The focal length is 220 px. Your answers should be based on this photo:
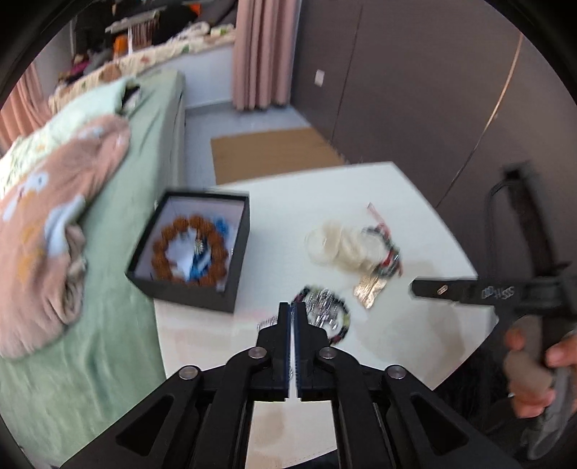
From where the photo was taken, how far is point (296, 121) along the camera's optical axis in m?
1.37

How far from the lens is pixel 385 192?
13.58 inches

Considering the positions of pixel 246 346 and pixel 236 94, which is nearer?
pixel 246 346

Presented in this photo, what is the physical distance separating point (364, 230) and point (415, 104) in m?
0.67

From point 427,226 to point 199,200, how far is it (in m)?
0.34

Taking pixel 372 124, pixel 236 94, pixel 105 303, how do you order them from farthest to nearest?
1. pixel 236 94
2. pixel 372 124
3. pixel 105 303

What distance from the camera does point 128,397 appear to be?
0.488 ft

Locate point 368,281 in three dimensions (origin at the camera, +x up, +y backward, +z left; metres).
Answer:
(-0.037, -0.253, -0.093)

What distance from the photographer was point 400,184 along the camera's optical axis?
0.36m

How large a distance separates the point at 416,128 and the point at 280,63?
1.12 meters

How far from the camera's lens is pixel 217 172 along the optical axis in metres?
1.00

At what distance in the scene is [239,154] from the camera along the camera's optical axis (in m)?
1.09

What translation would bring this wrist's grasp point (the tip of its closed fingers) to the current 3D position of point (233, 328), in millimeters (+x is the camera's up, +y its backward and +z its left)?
(-44, -80, 57)

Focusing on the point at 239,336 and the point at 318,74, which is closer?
the point at 239,336

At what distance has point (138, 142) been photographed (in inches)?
15.67

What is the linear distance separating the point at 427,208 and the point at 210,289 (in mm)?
366

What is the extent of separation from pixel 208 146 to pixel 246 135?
24.7 cm

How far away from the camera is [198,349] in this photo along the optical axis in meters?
0.19

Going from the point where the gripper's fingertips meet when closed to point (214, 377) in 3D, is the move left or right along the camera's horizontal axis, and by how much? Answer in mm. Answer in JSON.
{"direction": "left", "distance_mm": 27}

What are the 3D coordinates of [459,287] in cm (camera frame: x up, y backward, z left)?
(-2.6, -12.0, -11.8)

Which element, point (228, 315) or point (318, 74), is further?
point (318, 74)

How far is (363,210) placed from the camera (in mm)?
317

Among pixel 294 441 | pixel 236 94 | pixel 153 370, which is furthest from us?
pixel 236 94

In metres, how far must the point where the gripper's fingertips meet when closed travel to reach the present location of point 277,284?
0.11

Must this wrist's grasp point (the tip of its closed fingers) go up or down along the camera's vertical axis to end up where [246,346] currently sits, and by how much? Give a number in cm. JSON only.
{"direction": "down", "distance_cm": 5.9}

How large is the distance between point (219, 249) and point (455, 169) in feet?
2.37

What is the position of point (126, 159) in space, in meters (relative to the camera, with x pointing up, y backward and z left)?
(0.200, -0.359, 0.359)
